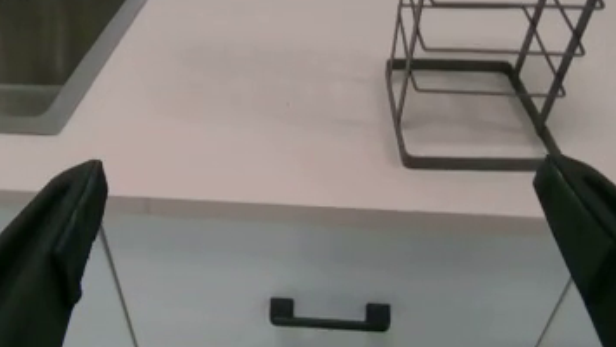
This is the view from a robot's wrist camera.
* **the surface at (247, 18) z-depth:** 24.1 in
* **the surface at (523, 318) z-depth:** 18.0 in
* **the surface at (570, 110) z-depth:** 18.7 in
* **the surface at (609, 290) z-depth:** 4.1 in
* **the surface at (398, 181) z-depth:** 15.5 in
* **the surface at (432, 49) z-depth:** 20.8 in
